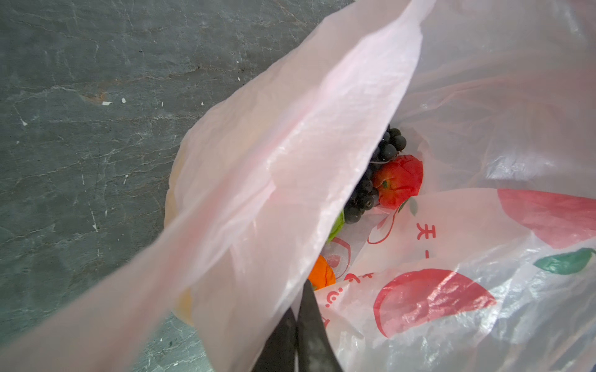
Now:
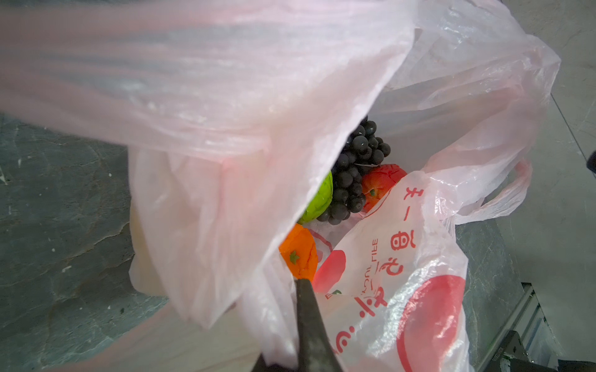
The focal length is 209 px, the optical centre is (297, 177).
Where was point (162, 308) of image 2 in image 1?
[200, 346]
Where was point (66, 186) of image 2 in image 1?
[136, 232]
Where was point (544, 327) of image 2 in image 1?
out of view
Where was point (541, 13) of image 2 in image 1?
out of view
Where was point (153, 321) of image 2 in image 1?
[194, 357]
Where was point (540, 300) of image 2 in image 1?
out of view
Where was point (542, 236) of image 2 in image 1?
out of view
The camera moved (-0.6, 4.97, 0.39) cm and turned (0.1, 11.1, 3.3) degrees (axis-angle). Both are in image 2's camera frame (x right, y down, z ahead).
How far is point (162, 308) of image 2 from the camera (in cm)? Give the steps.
In image 1: (200, 346)
Lens distortion: small, but non-square pixels can throw off triangulation
Depth ≈ 15.9 cm
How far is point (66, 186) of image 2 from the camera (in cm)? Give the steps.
In image 1: (136, 232)
Lens distortion: small
With the camera's turn undone = (136, 232) rotated by (-0.1, -11.1, -3.3) degrees = (63, 256)
Shift in y = 256 - 186 = 70 px
Pixels from centre = 256 - 177 = 79 px
Depth = (focal length · move down - pixels from centre · move ahead) / shift = (209 · 4.97 - 79 · 0.39) / 70 = (1038.73 - 30.81) / 70 = 1007.92 / 70 = 14.4 cm
